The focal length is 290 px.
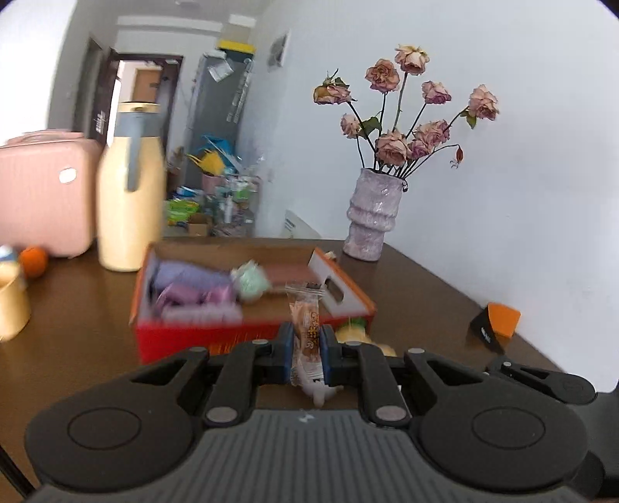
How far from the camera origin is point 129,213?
0.436 meters

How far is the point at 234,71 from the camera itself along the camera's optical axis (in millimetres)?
2498

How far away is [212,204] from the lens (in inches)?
97.92

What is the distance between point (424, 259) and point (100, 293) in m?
0.855

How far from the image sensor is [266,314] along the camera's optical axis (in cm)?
46.5

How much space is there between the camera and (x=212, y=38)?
11.007ft

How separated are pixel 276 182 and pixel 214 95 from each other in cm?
156.0

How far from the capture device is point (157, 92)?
139.22 inches

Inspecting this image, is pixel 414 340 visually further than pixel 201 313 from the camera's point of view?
Yes

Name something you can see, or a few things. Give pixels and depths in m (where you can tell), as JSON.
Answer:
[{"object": "brown table", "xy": [406, 286], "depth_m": 0.686}, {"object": "orange-black block", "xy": [497, 321], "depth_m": 0.535}, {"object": "pink case", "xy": [43, 194]}, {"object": "pale green ball", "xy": [250, 281], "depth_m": 0.457}, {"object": "flower vase", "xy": [371, 215], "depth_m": 0.730}, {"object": "red cardboard box", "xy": [186, 335], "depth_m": 0.300}]

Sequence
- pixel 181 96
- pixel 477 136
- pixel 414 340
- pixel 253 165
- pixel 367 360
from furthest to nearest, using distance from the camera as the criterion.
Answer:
pixel 181 96 > pixel 253 165 > pixel 477 136 > pixel 414 340 > pixel 367 360

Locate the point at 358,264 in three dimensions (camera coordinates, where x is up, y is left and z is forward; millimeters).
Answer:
(-15, -133, 753)

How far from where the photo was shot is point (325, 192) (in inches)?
54.51

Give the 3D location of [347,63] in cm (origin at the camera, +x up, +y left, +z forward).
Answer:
(94.8, -19.4, 116.0)

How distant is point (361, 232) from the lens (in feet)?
2.511

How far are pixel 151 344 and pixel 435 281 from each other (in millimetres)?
717

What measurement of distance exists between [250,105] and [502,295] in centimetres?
270.7

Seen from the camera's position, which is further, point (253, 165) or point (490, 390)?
point (253, 165)
